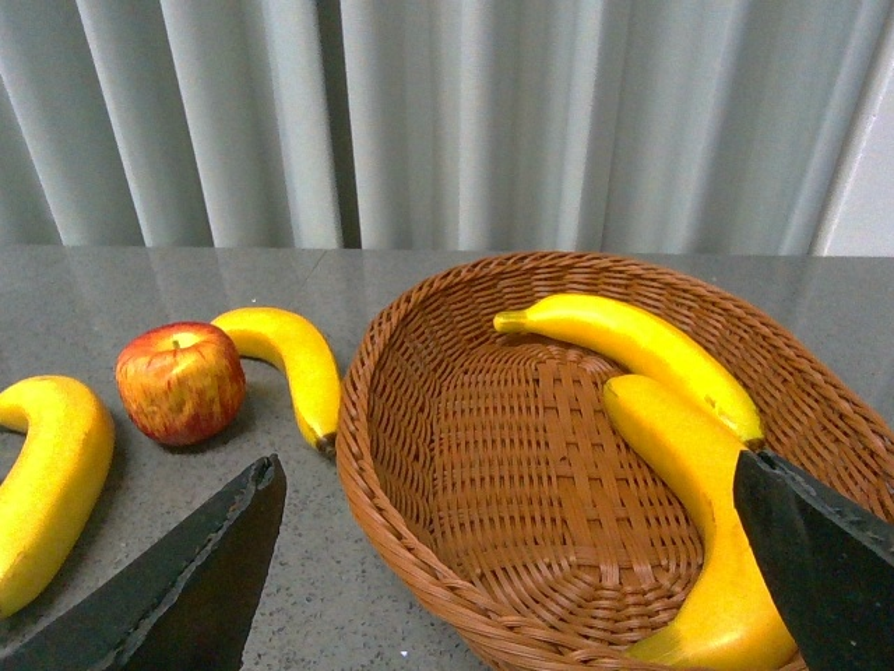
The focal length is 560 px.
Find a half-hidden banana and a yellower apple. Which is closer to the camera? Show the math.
Half-hidden banana: at (728, 628), depth ≈ 19.1 cm
Yellower apple: at (178, 371), depth ≈ 31.8 cm
Comparison: 19.1 < 31.8
Closer: half-hidden banana
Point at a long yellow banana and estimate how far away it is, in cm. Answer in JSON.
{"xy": [50, 488], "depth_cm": 26.9}
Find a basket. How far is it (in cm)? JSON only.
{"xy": [492, 482], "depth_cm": 30.1}
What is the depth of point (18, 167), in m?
0.641
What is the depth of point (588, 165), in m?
0.608
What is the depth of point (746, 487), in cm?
9.6
